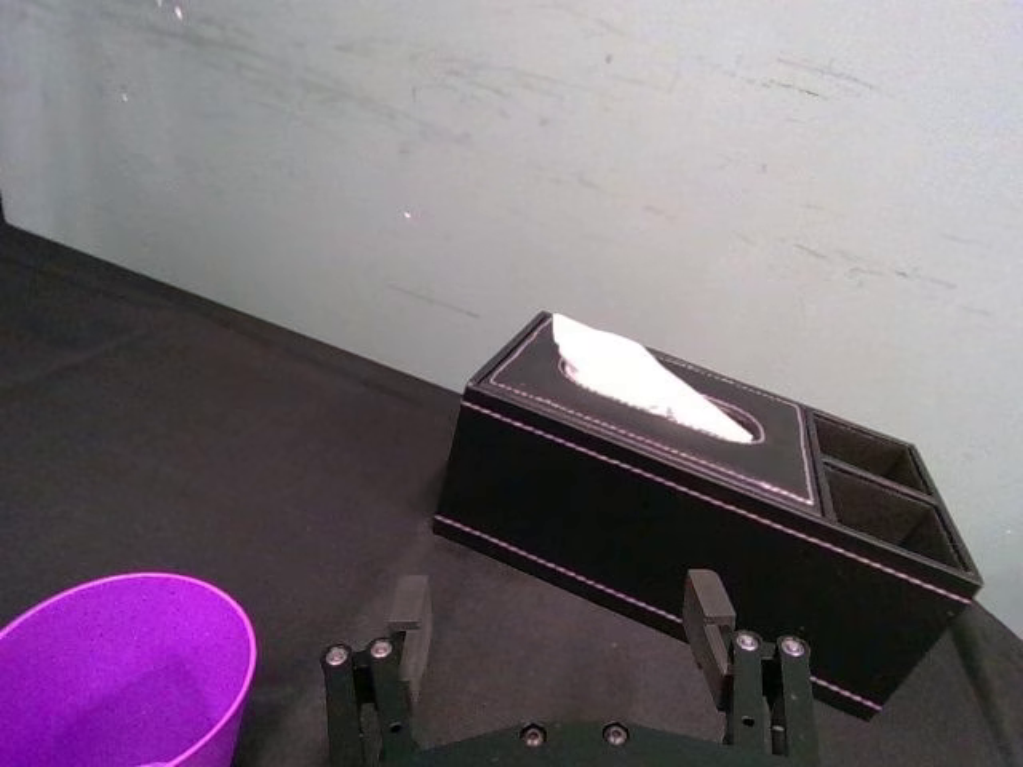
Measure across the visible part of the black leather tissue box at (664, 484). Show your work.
Actual span ≈ 23.5 cm
Opposite edges: (464, 398), (957, 611)
Span in pixels = √((957 − 464)² + (611 − 398)²) = 537 px
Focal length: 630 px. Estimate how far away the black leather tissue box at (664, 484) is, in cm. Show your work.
Depth = focal length × actual span / span in pixels = 630 × 23.5 / 537 = 27.6 cm
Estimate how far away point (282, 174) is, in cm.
74.4
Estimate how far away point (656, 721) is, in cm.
27.7
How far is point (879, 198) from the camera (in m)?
0.563
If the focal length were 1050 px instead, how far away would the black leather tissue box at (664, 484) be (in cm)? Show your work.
Depth = focal length × actual span / span in pixels = 1050 × 23.5 / 537 = 45.9 cm
